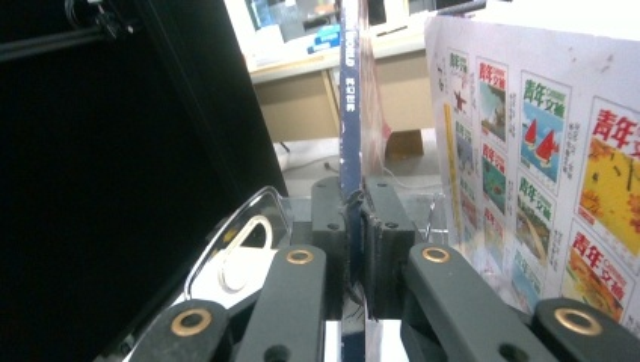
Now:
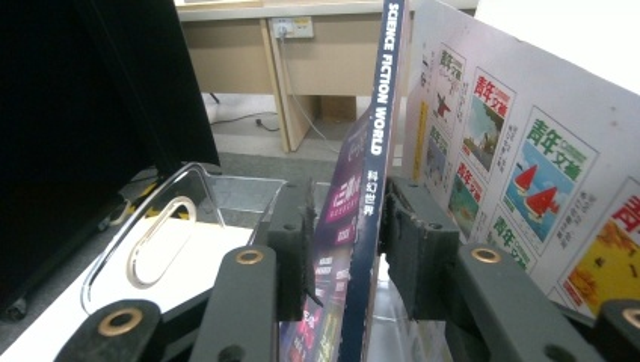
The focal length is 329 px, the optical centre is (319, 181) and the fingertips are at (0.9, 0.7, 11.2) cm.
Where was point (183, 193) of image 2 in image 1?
[259, 214]
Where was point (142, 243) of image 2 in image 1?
[228, 253]
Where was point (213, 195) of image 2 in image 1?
[288, 219]
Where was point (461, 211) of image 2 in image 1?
[493, 189]
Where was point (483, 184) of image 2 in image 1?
[504, 155]
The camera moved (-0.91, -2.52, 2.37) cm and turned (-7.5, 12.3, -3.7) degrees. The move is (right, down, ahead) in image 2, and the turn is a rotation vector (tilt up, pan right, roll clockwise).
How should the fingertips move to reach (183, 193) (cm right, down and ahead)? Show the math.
In image 1: (259, 214)
Lens distortion: small
Without the rotation = (259, 214) rotated by (7.5, -12.3, 3.7) degrees = (181, 165)
Parallax in y = 165 - 193 = -28 px
Pixels from centre = 165 - 181 = -16 px
Depth = (focal length * move down - pixels from centre * move ahead) / parallax = (329 * (-2.52) - (-16) * 2.37) / (-28) = (-829.08 - (-37.92)) / (-28) = -791.16 / (-28) = 28.3 cm
Right of the camera = (x - centre x) * depth / focal length = (183 - 319) * 28.3 / 329 = -11.7 cm
Down from the camera = (y - centre y) * depth / focal length = (193 - 181) * 28.3 / 329 = 1.0 cm
From the fingertips = (right, down, depth) - fingertips = (-11.7, 1.0, 28.3) - (0.9, 0.7, 11.2) = (-12.6, 0.3, 17.1) cm
Would the fingertips close on that exact spot? no
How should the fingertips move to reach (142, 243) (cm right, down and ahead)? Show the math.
In image 1: (228, 253)
Lens distortion: small
Without the rotation = (228, 253) rotated by (7.5, -12.3, 3.7) degrees = (145, 204)
Parallax in y = 204 - 243 = -39 px
Pixels from centre = 204 - 181 = 23 px
Depth = (focal length * move down - pixels from centre * move ahead) / parallax = (329 * (-2.52) - 23 * 2.37) / (-39) = (-829.08 - 54.51) / (-39) = -883.59 / (-39) = 22.7 cm
Right of the camera = (x - centre x) * depth / focal length = (142 - 319) * 22.7 / 329 = -12.2 cm
Down from the camera = (y - centre y) * depth / focal length = (243 - 181) * 22.7 / 329 = 4.3 cm
From the fingertips = (right, down, depth) - fingertips = (-12.2, 4.3, 22.7) - (0.9, 0.7, 11.2) = (-13.1, 3.6, 11.5) cm
Would the fingertips close on that exact spot? no
